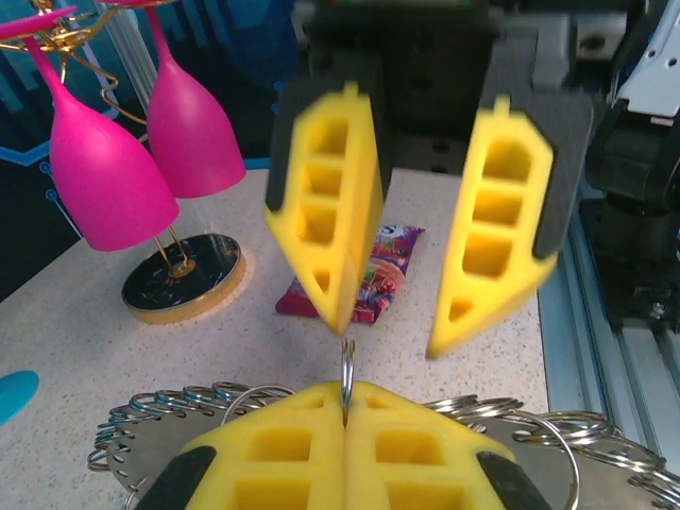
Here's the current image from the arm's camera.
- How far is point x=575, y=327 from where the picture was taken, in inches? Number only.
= 14.3
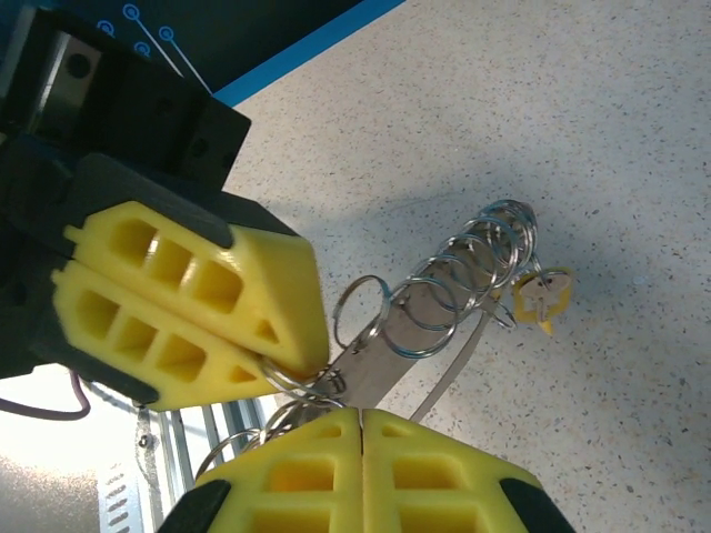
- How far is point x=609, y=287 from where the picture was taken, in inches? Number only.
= 12.2
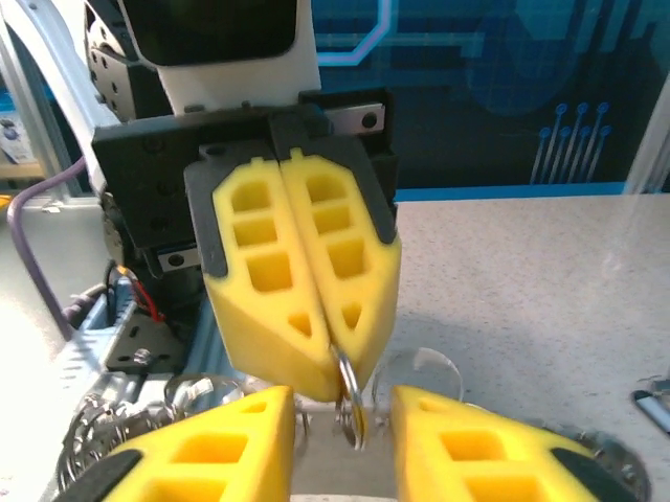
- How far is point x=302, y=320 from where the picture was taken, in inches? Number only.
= 3.8
